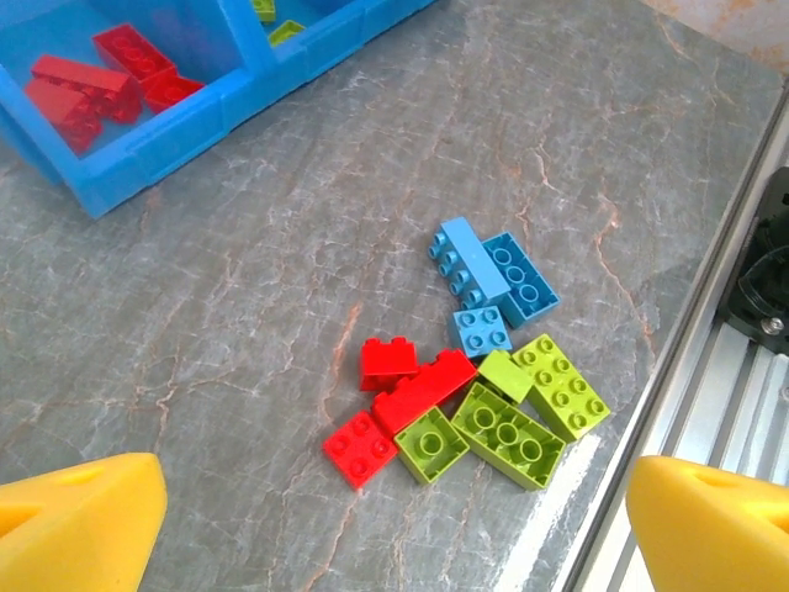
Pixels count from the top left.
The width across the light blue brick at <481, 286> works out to 33 mm.
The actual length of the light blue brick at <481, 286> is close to 64 mm.
